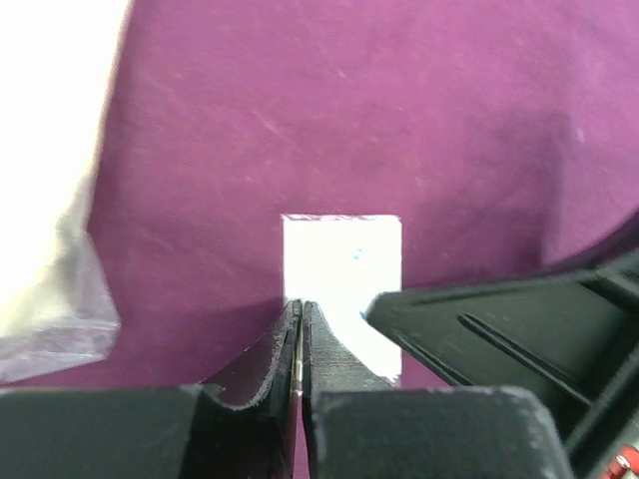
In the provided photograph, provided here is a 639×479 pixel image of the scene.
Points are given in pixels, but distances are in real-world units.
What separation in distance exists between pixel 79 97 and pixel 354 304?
0.116 metres

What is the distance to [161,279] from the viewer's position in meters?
0.129

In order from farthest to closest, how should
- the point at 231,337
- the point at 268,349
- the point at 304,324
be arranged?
the point at 231,337 > the point at 304,324 > the point at 268,349

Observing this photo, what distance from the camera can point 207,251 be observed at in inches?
5.31

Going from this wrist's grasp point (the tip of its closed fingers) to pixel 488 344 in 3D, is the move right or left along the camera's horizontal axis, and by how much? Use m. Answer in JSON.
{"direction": "right", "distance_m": 0.068}

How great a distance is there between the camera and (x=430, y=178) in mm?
173

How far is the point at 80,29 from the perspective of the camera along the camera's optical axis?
103 mm

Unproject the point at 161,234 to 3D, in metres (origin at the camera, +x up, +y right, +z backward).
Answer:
(0.003, -0.055, -0.128)

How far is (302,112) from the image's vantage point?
0.146 m

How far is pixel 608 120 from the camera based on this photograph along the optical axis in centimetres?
22.5

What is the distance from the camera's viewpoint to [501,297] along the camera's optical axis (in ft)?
0.461

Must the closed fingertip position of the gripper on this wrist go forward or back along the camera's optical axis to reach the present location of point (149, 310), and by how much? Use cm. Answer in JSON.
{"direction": "back", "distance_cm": 2.0}

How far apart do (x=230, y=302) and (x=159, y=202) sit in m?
0.042

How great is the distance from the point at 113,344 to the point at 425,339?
11.0cm

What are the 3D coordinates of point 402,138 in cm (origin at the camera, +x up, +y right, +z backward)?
(4.5, 3.3, -16.6)

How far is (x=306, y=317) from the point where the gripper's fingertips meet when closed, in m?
0.025

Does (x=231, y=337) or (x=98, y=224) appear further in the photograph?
(x=231, y=337)

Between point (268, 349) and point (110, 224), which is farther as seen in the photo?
point (110, 224)

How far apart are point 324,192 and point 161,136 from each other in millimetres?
61

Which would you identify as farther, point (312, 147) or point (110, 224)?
point (312, 147)

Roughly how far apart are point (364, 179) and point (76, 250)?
10.4cm

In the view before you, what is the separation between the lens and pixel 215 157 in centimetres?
13.4

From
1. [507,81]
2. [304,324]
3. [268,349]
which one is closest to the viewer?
[268,349]

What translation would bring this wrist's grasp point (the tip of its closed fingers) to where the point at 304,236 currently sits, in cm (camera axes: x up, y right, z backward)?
(2.7, 0.0, -0.2)

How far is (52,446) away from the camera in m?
0.030

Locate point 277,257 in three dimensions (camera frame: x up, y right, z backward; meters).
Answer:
(-0.006, -0.018, -0.146)

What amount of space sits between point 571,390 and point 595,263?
4.3 cm
